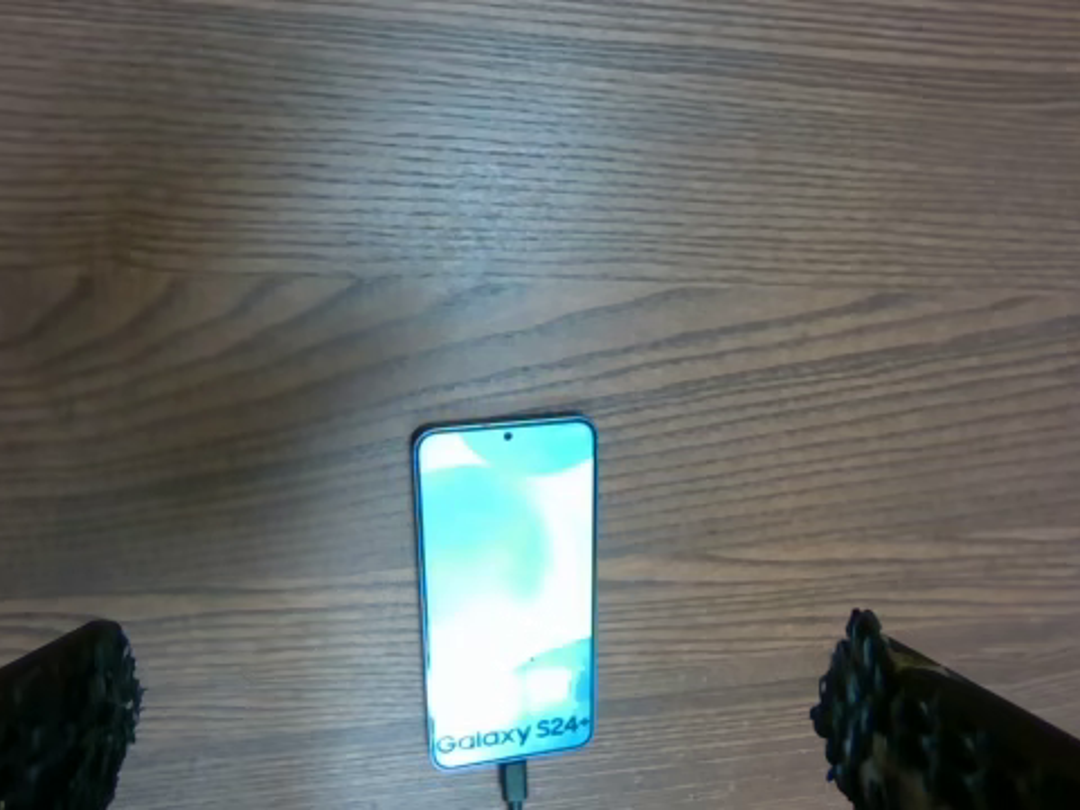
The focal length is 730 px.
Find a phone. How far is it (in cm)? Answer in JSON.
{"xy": [502, 471], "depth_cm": 29.3}
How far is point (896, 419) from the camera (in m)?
0.341
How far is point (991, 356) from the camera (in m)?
0.344
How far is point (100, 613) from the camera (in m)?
0.281
